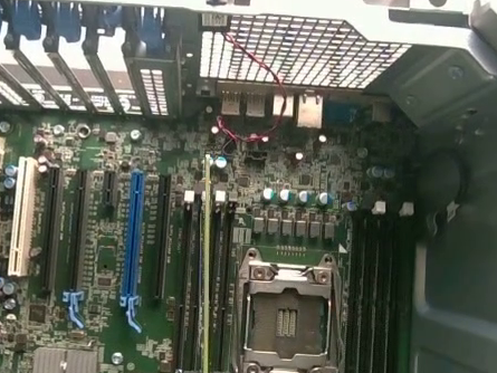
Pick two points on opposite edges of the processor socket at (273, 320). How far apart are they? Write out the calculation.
Actual size ≈ 7.4 cm
Opposite edges: (237, 318), (338, 326)
Apparent size = sqrt((338 - 237)^2 + (326 - 318)^2) = 101 px
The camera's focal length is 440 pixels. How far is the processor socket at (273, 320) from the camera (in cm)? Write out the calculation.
Depth = focal length * actual size / apparent size = 440 * 7.4 / 101 = 32.2 cm
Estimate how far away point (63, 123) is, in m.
0.33
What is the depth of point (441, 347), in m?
0.28
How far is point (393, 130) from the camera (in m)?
0.33
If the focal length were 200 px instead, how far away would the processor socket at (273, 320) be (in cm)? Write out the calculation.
Depth = focal length * actual size / apparent size = 200 * 7.4 / 101 = 14.7 cm
